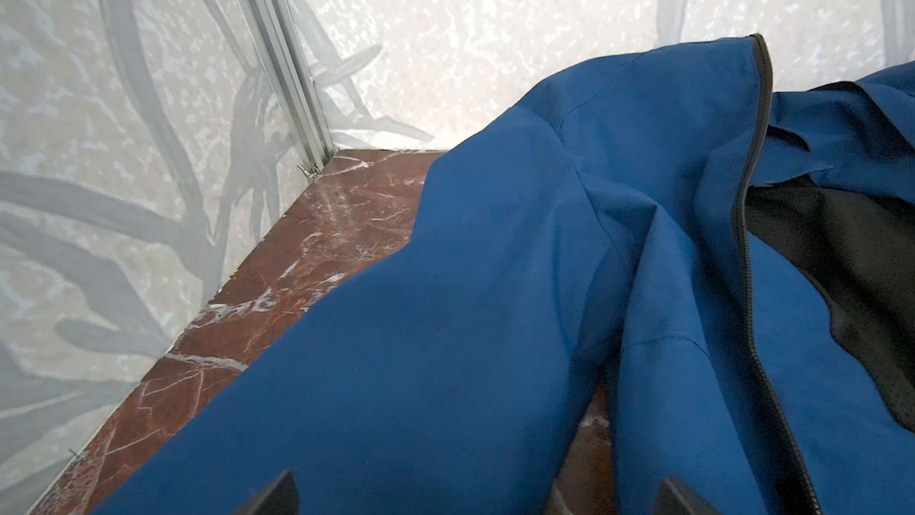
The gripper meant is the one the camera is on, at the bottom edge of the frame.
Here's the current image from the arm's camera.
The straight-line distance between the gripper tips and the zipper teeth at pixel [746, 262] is 162mm.
